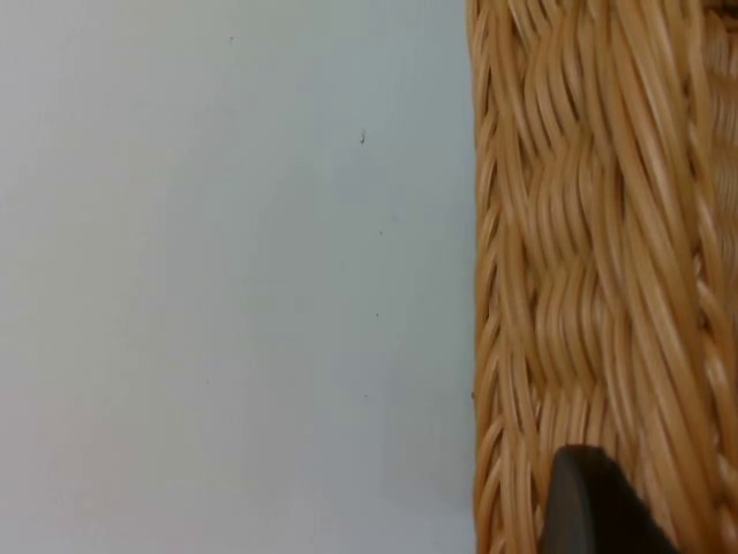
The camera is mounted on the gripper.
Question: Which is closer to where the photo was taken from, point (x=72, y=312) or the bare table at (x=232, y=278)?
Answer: point (x=72, y=312)

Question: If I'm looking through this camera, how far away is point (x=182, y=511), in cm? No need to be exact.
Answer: 25 cm

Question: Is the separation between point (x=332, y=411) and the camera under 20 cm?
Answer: no

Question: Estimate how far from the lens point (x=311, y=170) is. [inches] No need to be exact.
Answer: 12 in

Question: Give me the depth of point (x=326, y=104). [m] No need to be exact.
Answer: 0.32 m

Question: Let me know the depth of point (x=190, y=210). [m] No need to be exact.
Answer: 0.27 m

